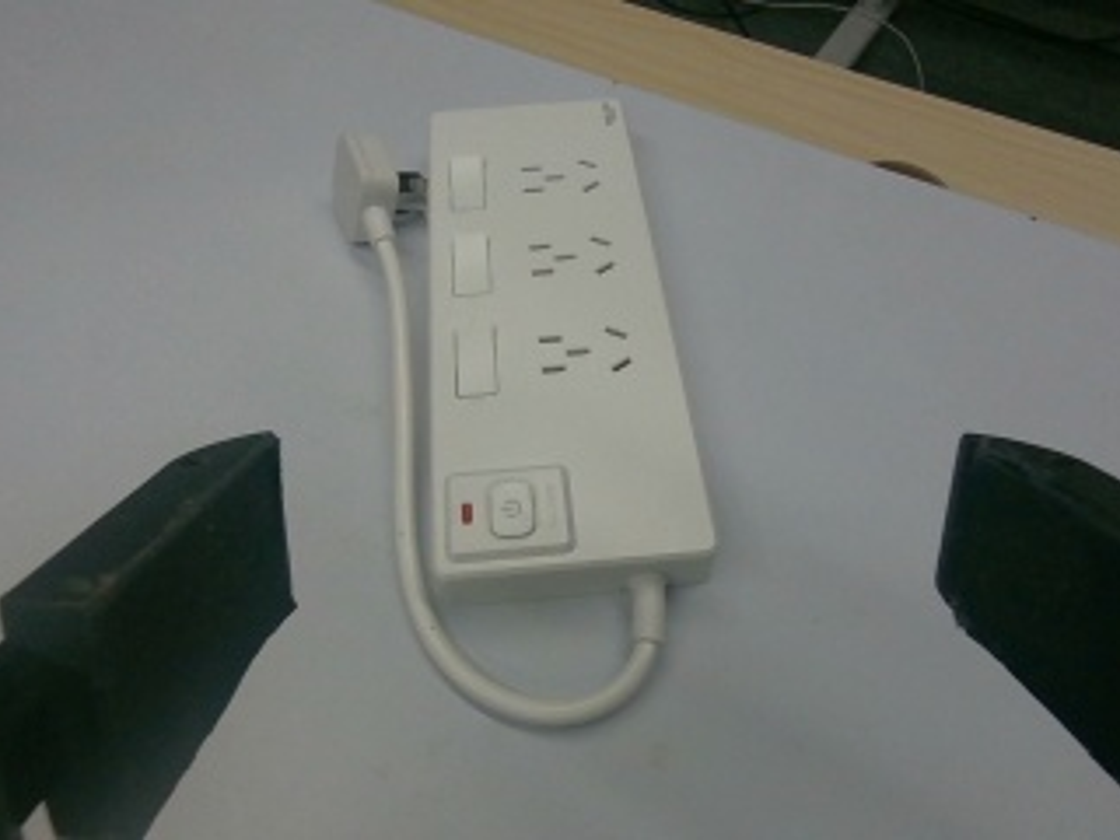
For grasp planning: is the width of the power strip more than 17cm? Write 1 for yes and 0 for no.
0
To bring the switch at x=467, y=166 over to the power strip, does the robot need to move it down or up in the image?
down
